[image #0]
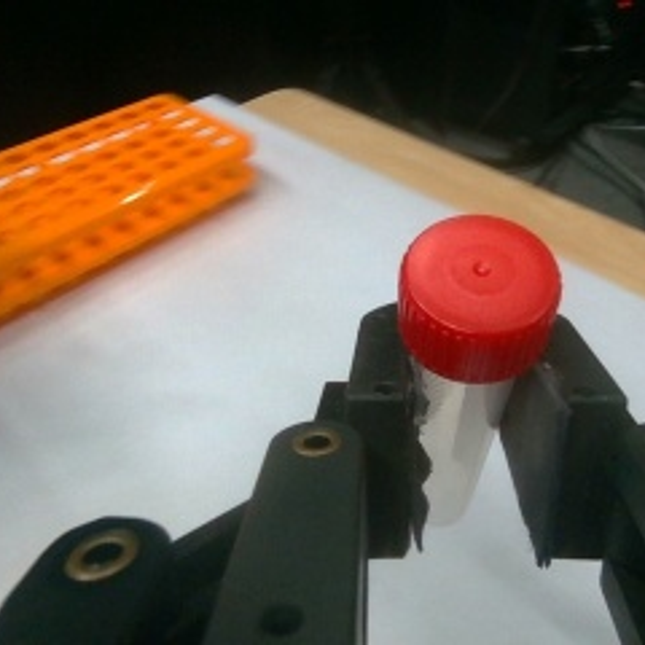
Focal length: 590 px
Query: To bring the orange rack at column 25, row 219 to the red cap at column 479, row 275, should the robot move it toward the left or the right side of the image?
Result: right
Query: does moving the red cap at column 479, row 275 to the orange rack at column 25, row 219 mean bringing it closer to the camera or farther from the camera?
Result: farther
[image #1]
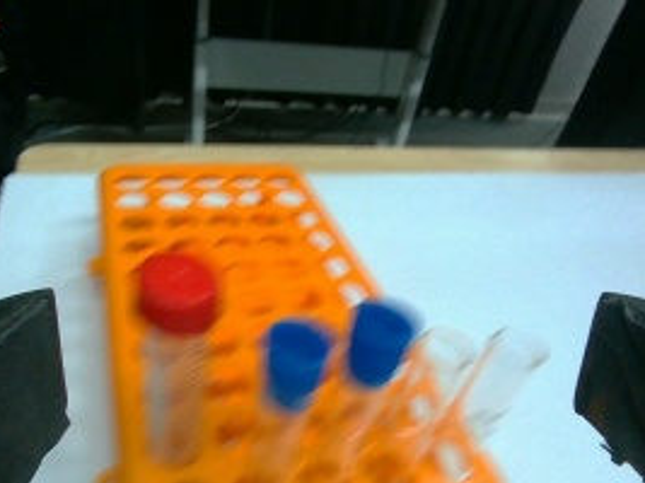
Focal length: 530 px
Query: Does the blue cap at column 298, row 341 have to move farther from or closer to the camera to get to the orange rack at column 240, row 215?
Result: farther
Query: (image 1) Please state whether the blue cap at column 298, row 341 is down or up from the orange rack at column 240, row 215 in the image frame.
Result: down
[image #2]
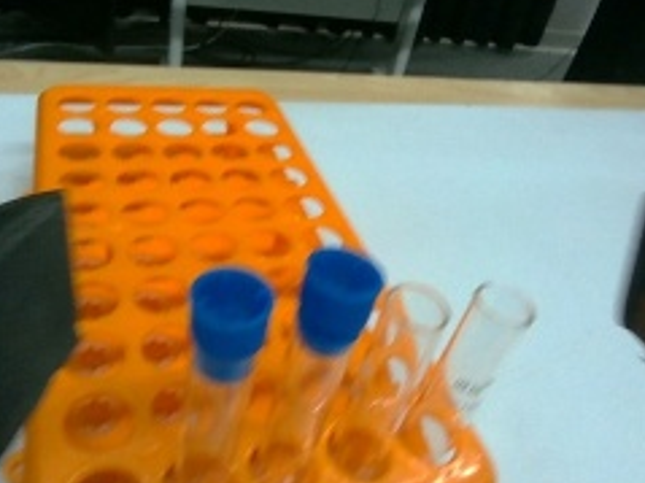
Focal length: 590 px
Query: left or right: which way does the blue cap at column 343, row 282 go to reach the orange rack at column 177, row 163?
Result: left
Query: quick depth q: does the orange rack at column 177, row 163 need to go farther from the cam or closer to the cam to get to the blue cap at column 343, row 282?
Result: closer
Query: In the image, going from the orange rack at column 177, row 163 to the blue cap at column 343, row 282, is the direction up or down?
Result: down
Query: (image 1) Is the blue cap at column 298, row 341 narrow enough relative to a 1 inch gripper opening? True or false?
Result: true
